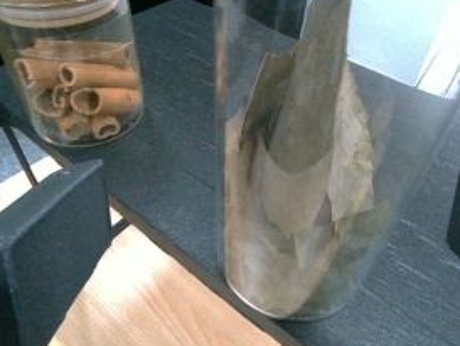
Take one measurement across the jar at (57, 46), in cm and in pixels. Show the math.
Actual size: about 6.2 cm
Edge pixels: (0, 55), (133, 36)
Apparent size = sqrt((133 - 0)^2 + (55 - 36)^2) = 134 px
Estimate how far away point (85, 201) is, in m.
0.081
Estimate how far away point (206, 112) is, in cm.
22.6
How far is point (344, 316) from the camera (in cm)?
13.9
